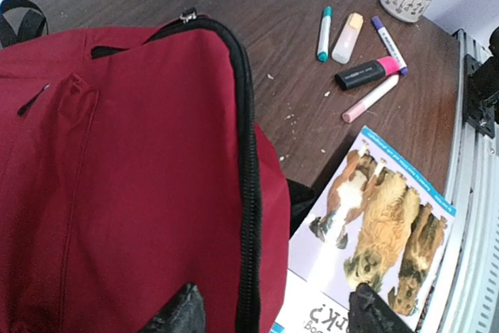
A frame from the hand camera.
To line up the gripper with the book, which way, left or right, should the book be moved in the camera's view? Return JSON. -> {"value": "left"}
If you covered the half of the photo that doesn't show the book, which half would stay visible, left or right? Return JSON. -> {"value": "right"}
